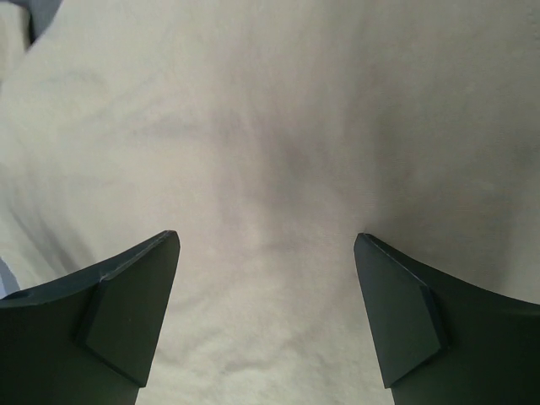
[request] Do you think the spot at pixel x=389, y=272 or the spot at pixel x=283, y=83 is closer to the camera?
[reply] spot at pixel x=389, y=272
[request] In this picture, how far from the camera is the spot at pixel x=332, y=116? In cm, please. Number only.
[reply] 14
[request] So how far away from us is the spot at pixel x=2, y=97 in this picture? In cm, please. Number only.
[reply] 37
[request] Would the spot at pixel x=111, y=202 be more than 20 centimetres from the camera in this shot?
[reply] Yes
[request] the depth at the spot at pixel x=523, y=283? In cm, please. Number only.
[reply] 11
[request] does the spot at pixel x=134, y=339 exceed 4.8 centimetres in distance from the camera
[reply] Yes
